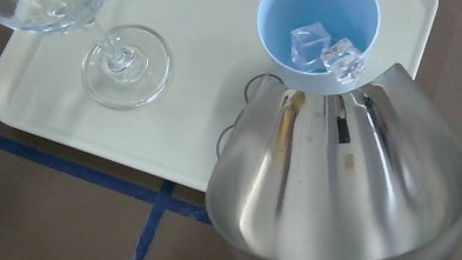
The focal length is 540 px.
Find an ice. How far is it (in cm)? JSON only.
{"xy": [310, 39], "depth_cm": 38.2}
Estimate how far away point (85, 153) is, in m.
0.412
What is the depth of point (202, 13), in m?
0.436
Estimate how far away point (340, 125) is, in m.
0.210
